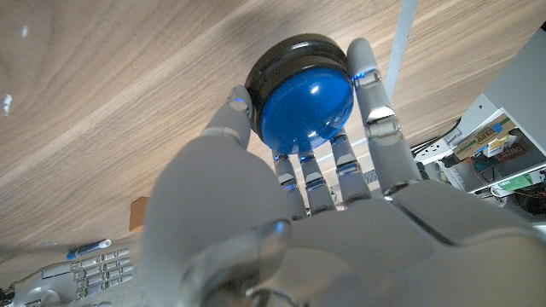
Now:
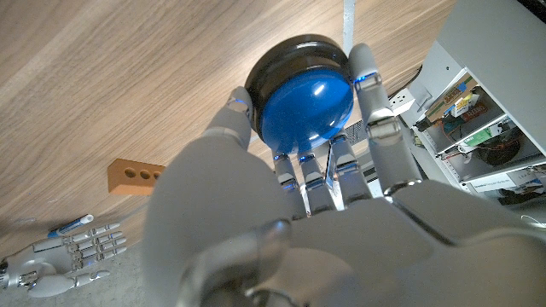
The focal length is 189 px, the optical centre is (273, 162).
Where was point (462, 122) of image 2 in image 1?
[496, 162]
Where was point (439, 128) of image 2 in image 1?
[469, 166]
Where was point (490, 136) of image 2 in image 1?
[530, 182]
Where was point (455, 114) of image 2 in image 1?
[487, 154]
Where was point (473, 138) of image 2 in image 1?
[509, 182]
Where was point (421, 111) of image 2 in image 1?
[449, 147]
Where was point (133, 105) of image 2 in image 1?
[164, 155]
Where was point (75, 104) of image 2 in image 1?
[110, 156]
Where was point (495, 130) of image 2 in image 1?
[536, 177]
